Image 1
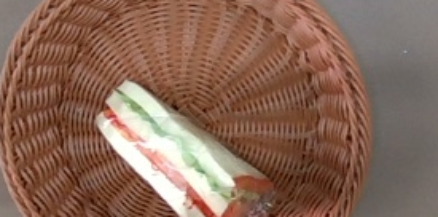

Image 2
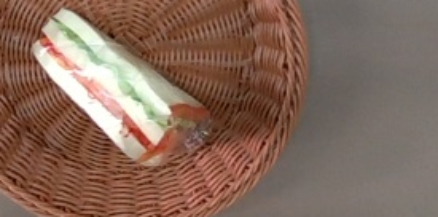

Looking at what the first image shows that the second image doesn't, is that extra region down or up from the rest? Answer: up
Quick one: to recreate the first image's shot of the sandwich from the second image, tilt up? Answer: yes
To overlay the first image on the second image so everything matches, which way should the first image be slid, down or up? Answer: up
